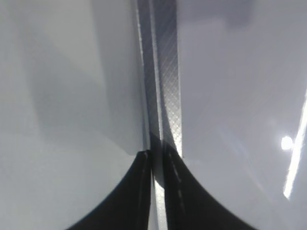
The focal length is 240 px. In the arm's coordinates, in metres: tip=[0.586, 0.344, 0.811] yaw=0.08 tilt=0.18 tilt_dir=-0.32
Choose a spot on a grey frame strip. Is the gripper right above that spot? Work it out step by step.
Grey frame strip: at (166, 86)
Spot straight below the gripper: (156, 163)
Error right in the picture ≈ 0.004 m
Error up in the picture ≈ 0.045 m
Picture right, in the arm's axes = (cos(yaw), sin(yaw)) = (cos(0.08), sin(0.08)) = (0.997, 0.080)
Picture up, in the arm's axes = (-sin(yaw), cos(yaw)) = (-0.080, 0.997)
Move = error right × picture right + error up × picture up = 0.004 × (0.997, 0.080) + 0.045 × (-0.080, 0.997) = (0.000, 0.045) m
Target = tip + move = (0.586, 0.344) + (0.000, 0.045) = (0.586, 0.389) m
Length of the move = √(0.000² + 0.045²) = 0.045 m
Lined up (within 0.02 m)? 0.045 ≥ 0.02, so no
